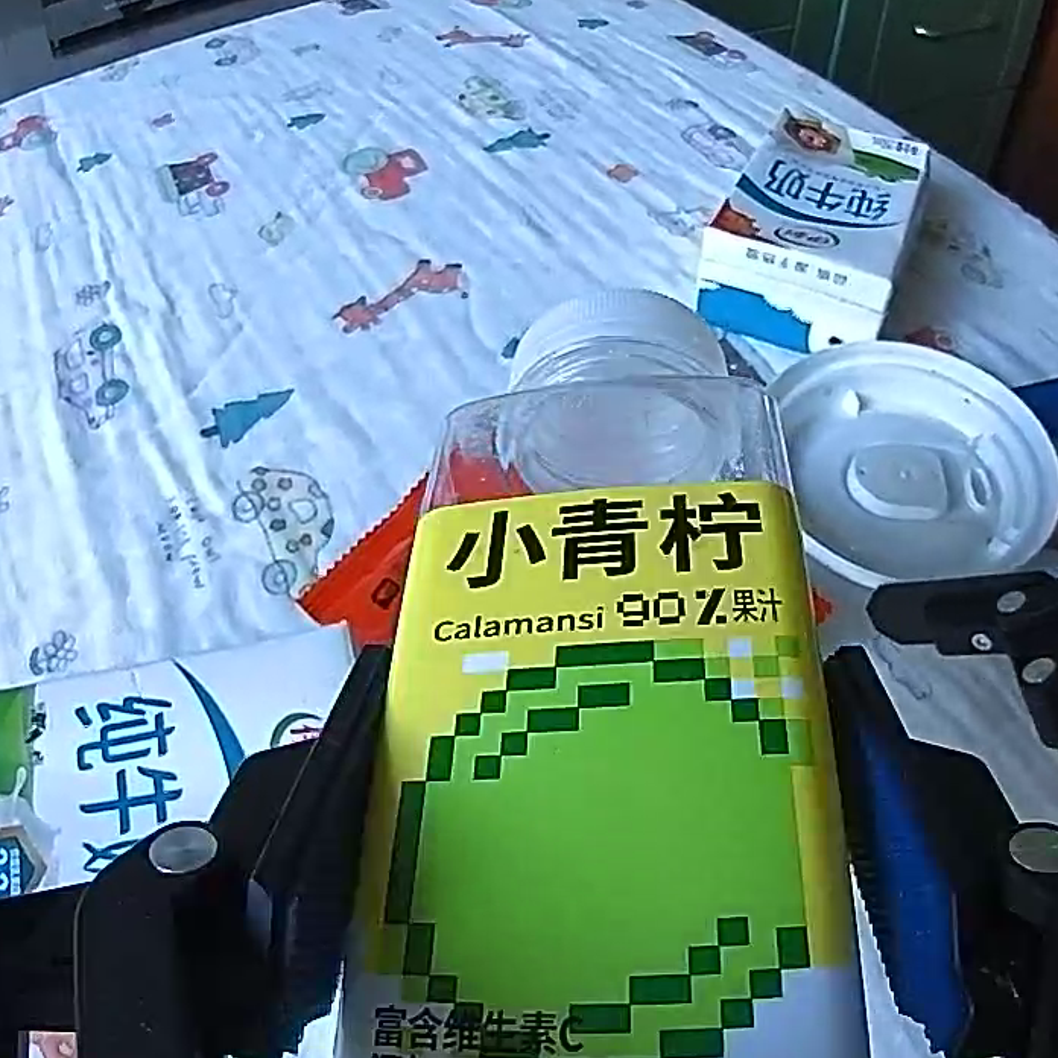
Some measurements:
Suppose a camera move to centre the white lid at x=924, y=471 is too small. Which side of centre will the white lid still be on, left or right?
A) right
B) left
-> A
Sweeping your eyes across from the right edge, would the white lid be seen before or after the midpoint?
A) before
B) after
-> A
